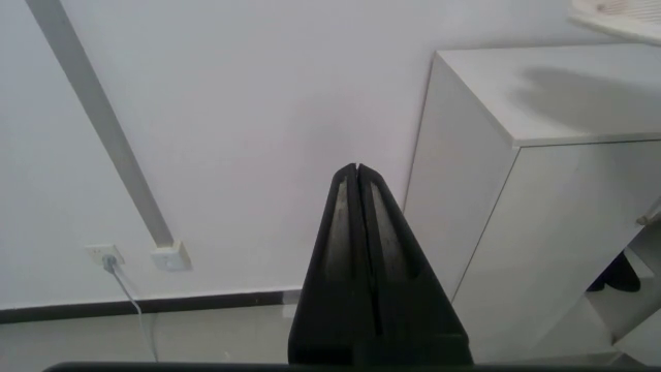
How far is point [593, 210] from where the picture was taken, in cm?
Approximately 42.5 centimetres
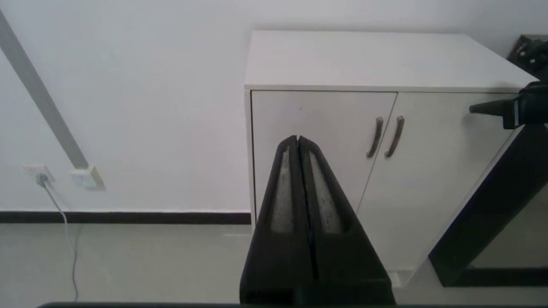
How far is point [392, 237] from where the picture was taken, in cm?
Approximately 75.9 centimetres
